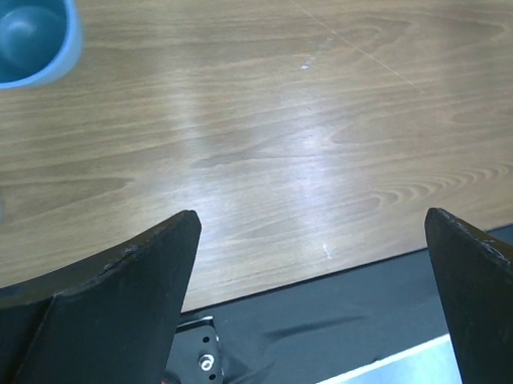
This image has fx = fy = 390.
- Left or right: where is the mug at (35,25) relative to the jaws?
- left
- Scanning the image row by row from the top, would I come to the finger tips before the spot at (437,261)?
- yes
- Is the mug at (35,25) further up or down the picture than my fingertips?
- up
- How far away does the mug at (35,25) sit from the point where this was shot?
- 0.287 meters
